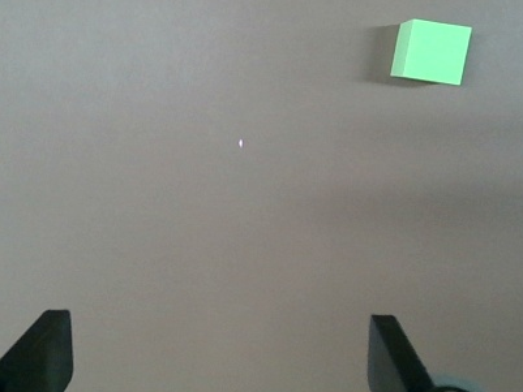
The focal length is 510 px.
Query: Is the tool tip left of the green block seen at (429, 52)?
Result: yes
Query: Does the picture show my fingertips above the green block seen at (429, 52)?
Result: no
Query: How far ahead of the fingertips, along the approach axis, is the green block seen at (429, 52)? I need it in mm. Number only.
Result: 374
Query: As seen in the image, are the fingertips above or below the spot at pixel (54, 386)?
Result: above
